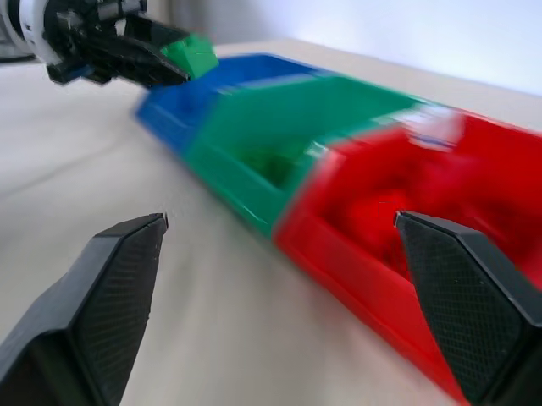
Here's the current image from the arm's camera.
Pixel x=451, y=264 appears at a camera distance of 74 mm.
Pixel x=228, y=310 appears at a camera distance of 189 mm.
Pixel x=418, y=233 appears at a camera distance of 90 mm.
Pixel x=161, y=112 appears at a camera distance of 328 mm.
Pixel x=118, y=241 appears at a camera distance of 73 mm.
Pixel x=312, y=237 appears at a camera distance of 194 mm.
